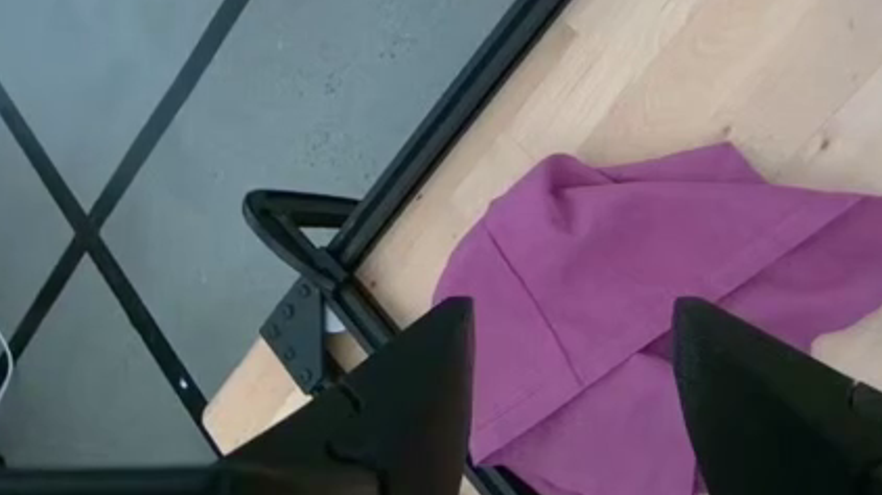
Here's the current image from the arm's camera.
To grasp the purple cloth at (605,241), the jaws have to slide right.
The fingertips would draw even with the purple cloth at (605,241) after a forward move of 24.0 cm.
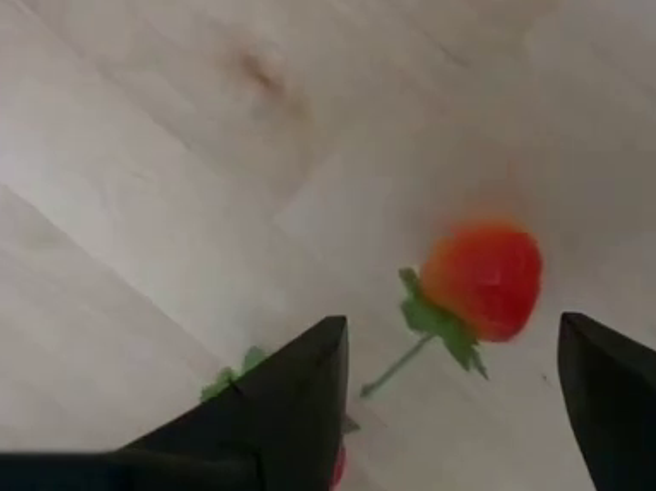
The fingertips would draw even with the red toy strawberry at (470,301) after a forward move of 1.4 cm.
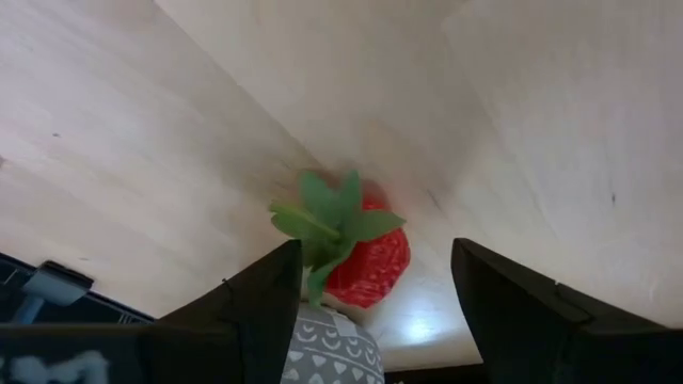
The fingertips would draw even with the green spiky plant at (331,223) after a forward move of 0.8 cm.
